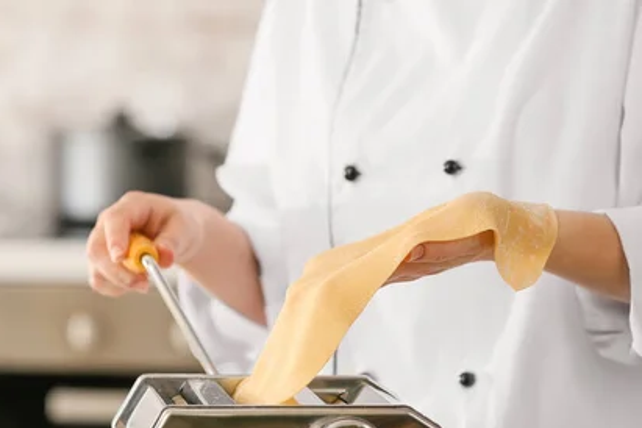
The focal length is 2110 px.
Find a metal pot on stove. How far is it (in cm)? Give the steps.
Pixel: (117, 167)
Opposite edges: (55, 183), (219, 150)
Span in the image = sqrt((219 - 55)^2 + (183 - 150)^2) = 167 px
Actual span: about 26.7 cm
Depth = focal length * actual span / span in the image = 2110 * 26.7 / 167 = 337.3 cm
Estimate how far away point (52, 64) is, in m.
3.640
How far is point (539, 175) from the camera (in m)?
2.055
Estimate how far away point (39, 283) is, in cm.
316.3
